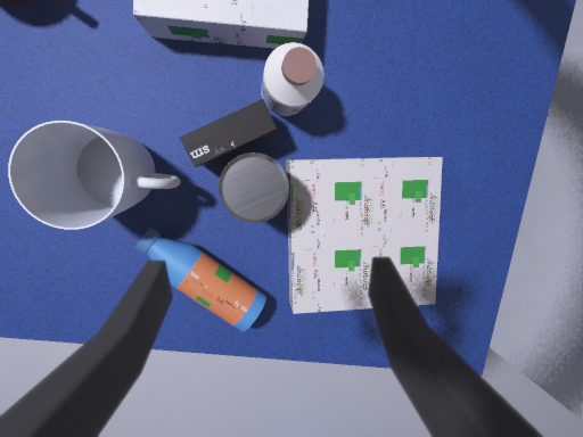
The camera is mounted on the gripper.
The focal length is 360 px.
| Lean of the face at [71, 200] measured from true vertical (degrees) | 2 |
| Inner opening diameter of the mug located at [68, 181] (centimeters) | 9.1 |
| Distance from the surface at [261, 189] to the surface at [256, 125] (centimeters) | 8.1 |
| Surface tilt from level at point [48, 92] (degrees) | 0 |
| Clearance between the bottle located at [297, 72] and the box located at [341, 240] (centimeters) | 5.4 |
